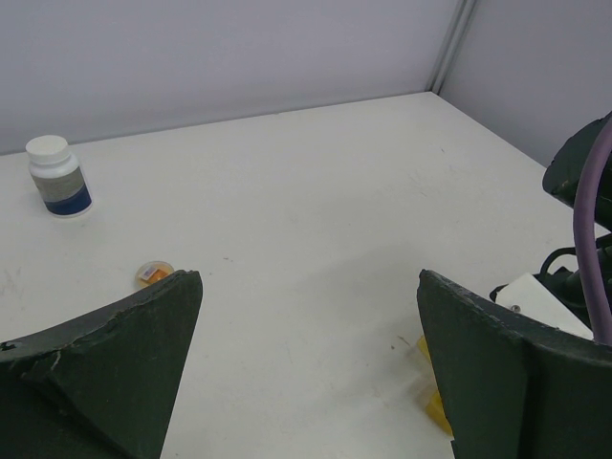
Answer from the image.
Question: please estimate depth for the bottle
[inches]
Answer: 15.7 inches

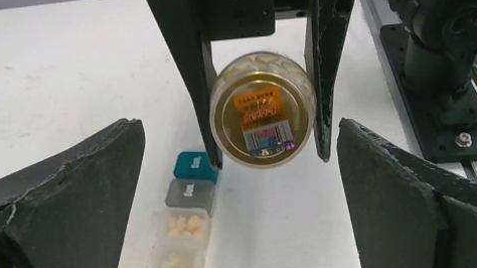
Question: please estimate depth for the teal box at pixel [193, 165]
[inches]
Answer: 14.1 inches

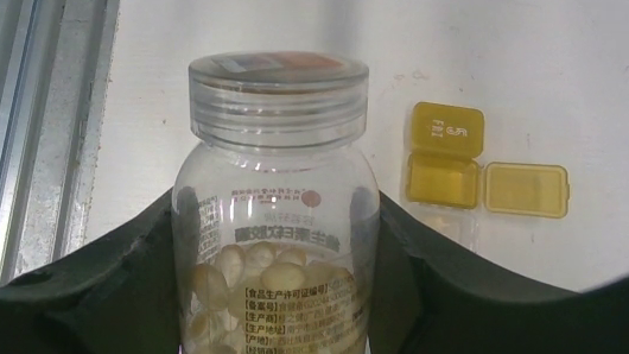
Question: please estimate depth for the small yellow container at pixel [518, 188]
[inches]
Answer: 9.9 inches

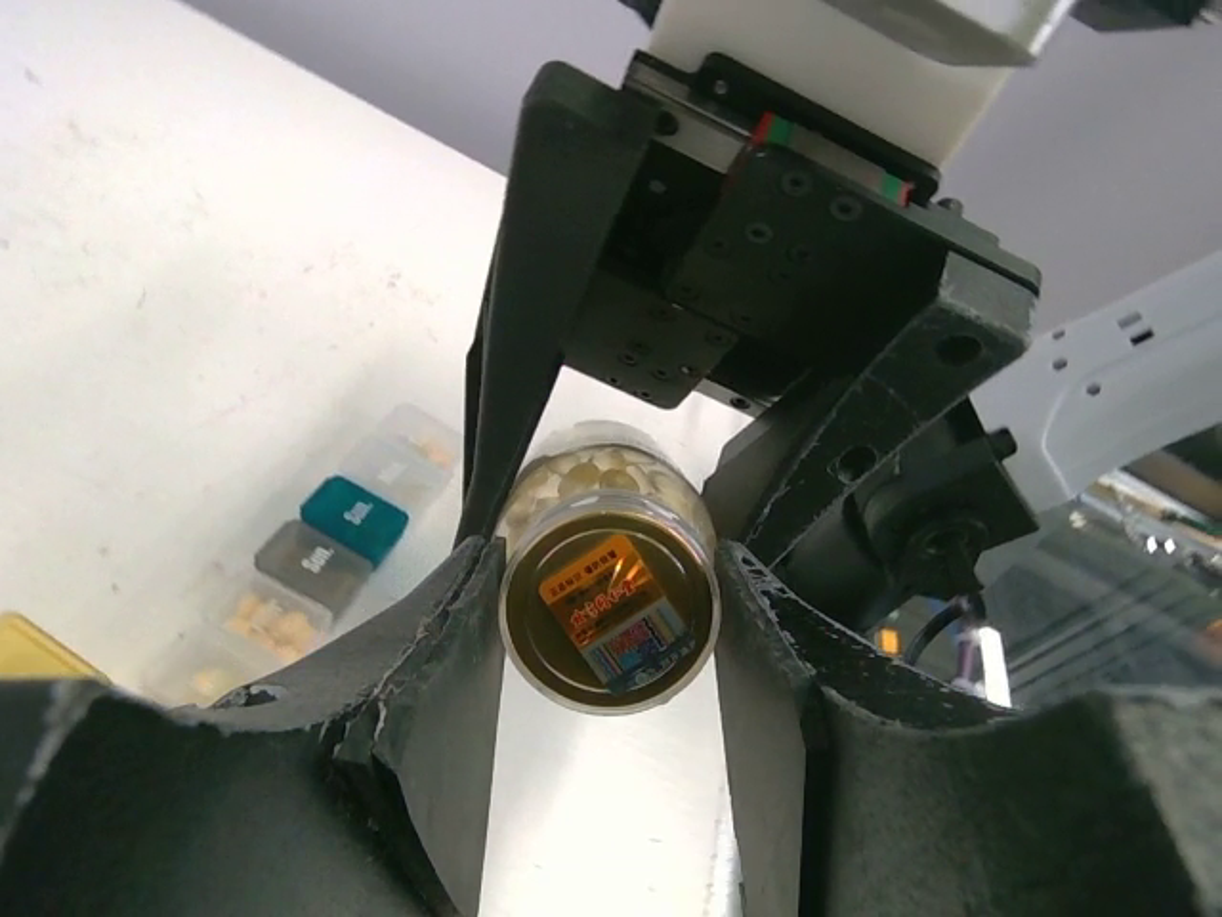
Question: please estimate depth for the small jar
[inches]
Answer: 5.2 inches

